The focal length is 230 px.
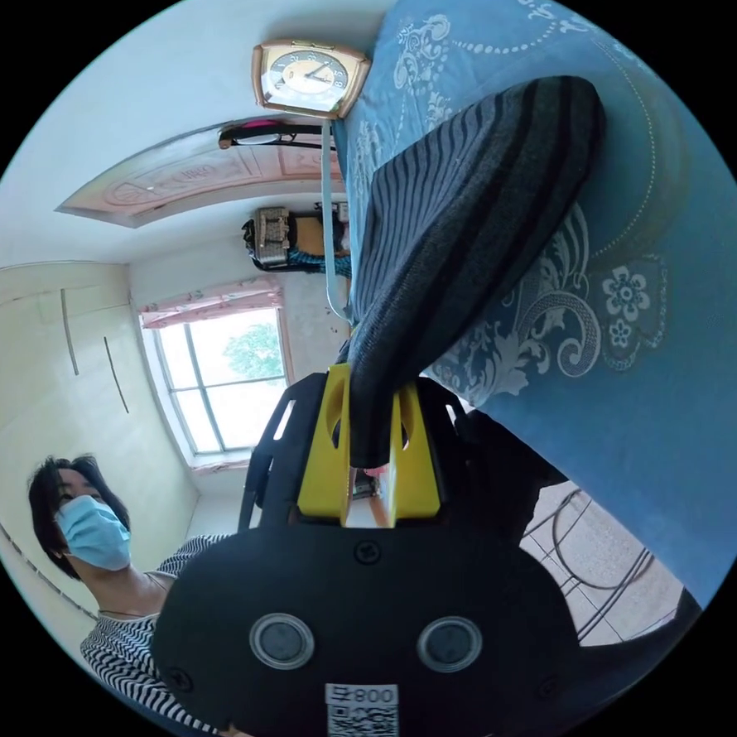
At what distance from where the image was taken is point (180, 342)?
3.026m

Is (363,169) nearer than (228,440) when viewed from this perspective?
Yes

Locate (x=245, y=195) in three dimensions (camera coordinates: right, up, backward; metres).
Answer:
(-1.089, 1.531, -1.568)

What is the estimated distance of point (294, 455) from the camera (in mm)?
72

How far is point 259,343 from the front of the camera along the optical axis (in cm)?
331.5

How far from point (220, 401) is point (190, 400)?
59.6 cm

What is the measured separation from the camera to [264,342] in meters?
3.327

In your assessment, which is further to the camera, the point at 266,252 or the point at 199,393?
the point at 199,393

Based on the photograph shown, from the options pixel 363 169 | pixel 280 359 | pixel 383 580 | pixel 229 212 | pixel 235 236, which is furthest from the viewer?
pixel 280 359

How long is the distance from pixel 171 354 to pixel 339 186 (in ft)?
11.689

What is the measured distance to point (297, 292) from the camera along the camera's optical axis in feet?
10.146

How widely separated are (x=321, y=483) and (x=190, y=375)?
4.353 meters

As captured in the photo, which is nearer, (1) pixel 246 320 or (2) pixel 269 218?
(2) pixel 269 218

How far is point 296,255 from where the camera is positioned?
226.6 cm

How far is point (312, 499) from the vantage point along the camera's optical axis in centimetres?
6.1

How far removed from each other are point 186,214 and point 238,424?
10.938ft

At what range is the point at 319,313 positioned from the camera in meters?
3.286

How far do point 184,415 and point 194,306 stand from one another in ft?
6.798

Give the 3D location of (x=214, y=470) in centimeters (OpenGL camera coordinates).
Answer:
(-286.5, -187.1, -351.4)

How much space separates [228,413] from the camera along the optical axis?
359.8 cm

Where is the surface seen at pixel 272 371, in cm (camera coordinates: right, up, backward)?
(-153.9, -4.1, -353.0)

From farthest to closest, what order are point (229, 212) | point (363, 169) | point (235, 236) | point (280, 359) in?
point (280, 359), point (235, 236), point (229, 212), point (363, 169)

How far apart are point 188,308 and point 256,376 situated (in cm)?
148.3
